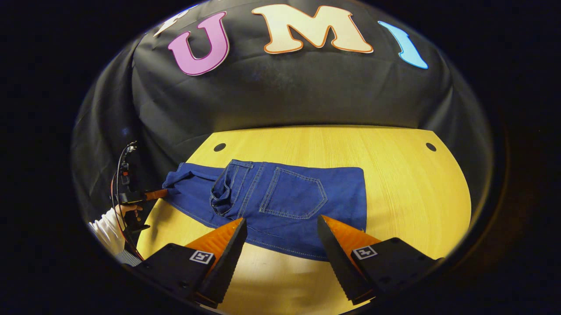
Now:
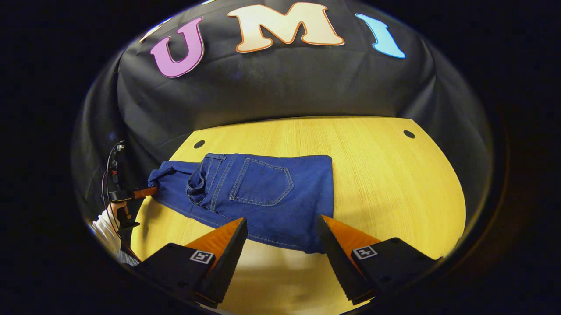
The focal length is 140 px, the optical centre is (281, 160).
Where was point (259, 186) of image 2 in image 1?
[292, 198]
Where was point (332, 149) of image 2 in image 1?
[362, 161]
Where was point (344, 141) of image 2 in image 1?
[372, 153]
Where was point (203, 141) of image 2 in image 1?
[224, 145]
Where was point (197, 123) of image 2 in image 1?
[218, 124]
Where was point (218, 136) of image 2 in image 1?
[240, 140]
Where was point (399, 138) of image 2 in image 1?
[422, 151]
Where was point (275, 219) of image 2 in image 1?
[309, 233]
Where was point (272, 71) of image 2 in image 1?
[302, 75]
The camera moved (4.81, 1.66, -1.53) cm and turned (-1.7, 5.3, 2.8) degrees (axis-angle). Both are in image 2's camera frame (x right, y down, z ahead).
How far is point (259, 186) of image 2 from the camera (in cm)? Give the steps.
Same point in image 1: (292, 198)
Lens distortion: too large to triangulate
Depth: about 30.1 cm
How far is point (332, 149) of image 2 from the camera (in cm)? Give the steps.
Same point in image 1: (362, 161)
Lens distortion: too large to triangulate
Depth: about 39.8 cm
